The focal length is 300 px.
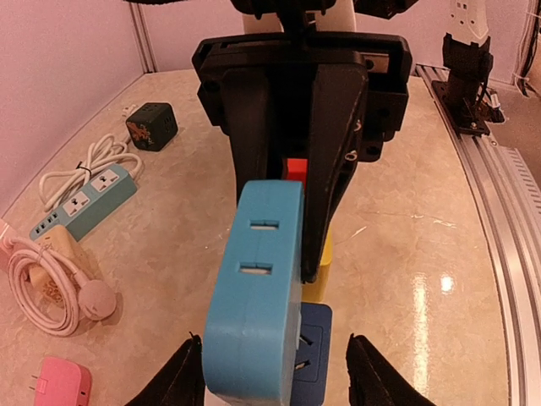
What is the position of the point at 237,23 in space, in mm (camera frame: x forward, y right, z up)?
(656, -86, 453)

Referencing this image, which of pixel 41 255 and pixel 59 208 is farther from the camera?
pixel 59 208

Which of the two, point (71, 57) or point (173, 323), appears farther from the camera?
point (71, 57)

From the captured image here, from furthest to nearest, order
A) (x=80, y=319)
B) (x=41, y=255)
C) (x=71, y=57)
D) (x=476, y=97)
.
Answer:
1. (x=71, y=57)
2. (x=476, y=97)
3. (x=80, y=319)
4. (x=41, y=255)

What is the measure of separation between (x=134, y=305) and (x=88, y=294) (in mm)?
48

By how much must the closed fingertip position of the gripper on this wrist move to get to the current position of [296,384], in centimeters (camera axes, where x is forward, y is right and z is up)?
(3.4, 1.1, -3.8)

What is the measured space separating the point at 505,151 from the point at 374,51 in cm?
42.3

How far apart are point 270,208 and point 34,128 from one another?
606 mm

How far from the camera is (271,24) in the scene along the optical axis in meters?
0.124

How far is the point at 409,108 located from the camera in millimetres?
475

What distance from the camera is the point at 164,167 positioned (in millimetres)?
404

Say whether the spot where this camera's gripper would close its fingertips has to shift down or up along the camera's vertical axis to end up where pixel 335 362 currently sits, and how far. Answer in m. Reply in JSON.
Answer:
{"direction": "down", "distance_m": 0.075}

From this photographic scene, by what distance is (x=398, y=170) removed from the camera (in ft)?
1.185

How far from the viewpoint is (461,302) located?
0.230 metres

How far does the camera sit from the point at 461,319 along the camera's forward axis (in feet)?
0.717

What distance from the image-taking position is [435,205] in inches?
12.37

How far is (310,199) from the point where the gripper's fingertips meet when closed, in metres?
0.054

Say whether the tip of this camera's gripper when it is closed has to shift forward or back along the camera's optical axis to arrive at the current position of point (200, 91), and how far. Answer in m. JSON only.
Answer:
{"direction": "forward", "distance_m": 0.040}

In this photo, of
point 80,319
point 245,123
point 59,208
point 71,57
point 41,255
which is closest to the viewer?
point 245,123

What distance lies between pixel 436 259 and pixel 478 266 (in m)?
0.050

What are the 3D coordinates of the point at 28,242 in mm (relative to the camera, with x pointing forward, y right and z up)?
(215, -229, -37)

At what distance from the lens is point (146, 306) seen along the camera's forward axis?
25.8 centimetres

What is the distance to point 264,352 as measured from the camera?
0.057m

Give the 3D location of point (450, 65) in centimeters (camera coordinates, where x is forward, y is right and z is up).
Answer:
(40.8, 30.6, 23.5)

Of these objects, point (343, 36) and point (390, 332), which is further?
point (390, 332)

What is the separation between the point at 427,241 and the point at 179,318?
257mm
